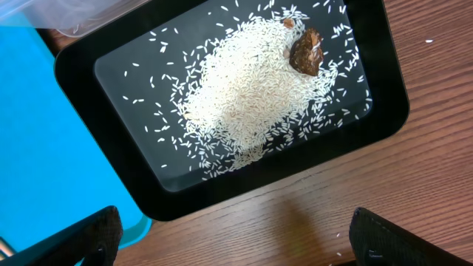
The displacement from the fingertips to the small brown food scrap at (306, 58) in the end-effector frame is 0.060m to the right, 0.044m up and 0.138m forward.
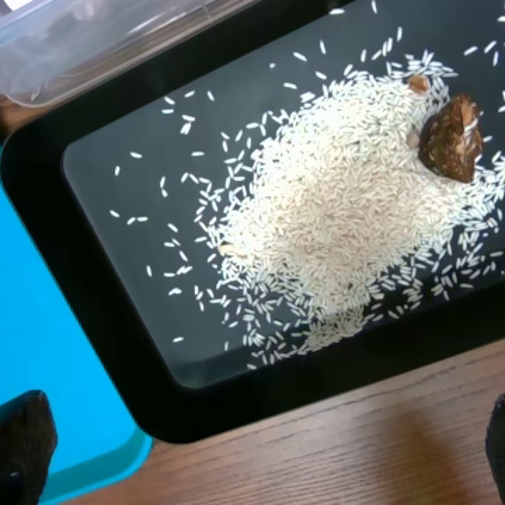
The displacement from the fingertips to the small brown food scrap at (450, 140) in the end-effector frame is 0.082m to the right, 0.031m up and 0.137m forward.
